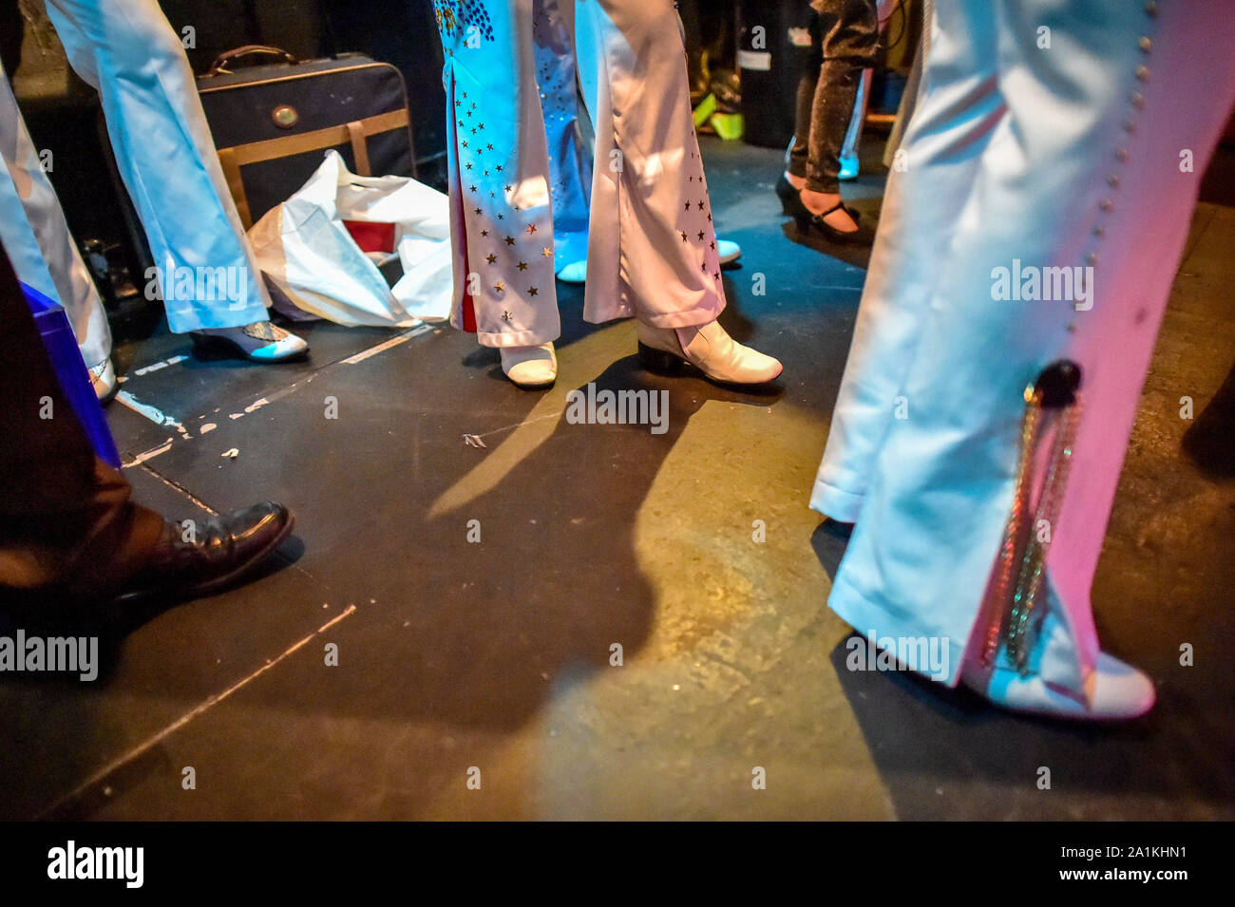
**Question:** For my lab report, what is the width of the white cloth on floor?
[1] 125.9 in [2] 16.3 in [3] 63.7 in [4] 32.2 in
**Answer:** 2

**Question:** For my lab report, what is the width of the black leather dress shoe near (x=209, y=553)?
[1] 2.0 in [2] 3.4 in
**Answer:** 2

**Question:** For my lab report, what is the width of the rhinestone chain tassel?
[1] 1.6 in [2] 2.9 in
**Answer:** 1

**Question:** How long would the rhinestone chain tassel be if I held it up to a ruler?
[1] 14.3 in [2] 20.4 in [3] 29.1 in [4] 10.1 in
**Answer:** 4

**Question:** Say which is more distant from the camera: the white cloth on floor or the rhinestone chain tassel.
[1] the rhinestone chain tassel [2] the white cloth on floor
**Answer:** 2

